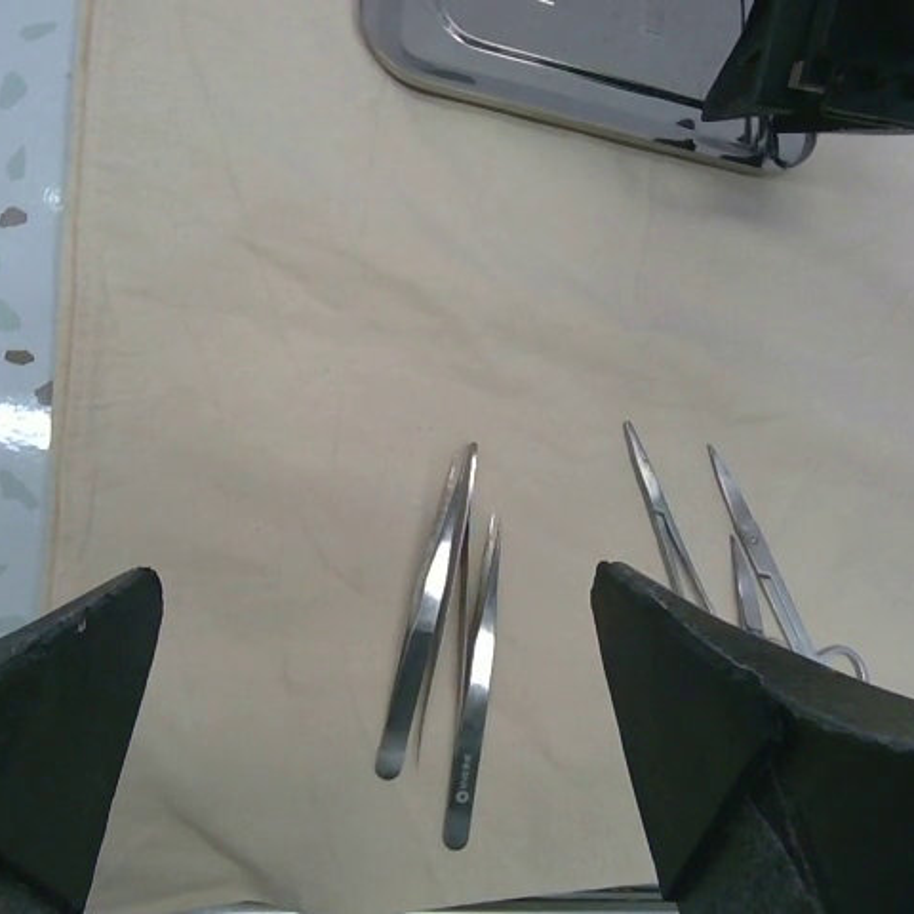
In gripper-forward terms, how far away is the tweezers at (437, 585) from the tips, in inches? 3.2 inches
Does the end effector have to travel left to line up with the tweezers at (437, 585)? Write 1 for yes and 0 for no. 0
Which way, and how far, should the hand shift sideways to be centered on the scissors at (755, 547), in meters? 0.164 meters to the right
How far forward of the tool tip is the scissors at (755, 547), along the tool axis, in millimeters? 117 millimeters
